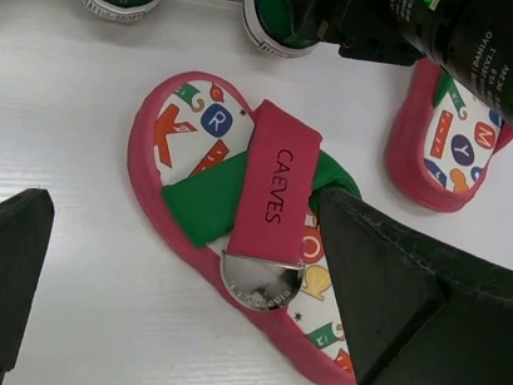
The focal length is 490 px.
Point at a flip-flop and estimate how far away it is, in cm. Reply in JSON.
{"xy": [228, 176], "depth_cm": 31.5}
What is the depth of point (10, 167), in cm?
32.8
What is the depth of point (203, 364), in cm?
33.6
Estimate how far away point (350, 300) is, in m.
0.121
